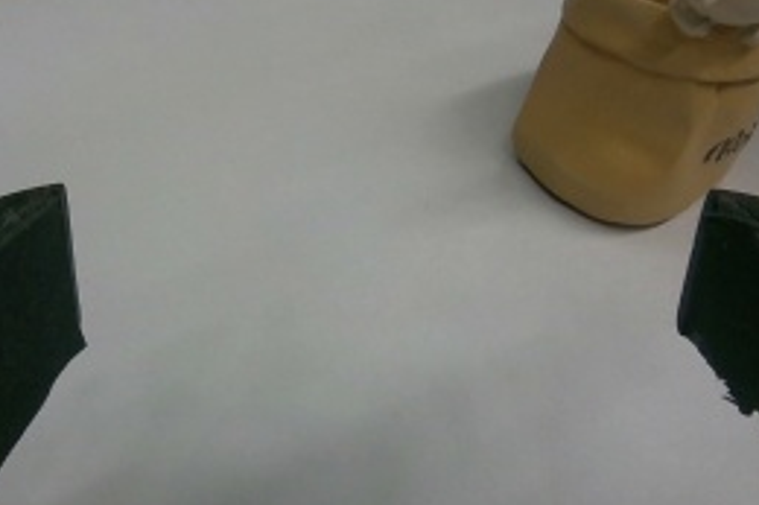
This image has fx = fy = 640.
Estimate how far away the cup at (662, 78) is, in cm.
20.1
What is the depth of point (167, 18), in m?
0.327
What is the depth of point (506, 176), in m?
0.243
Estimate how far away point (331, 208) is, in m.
0.228
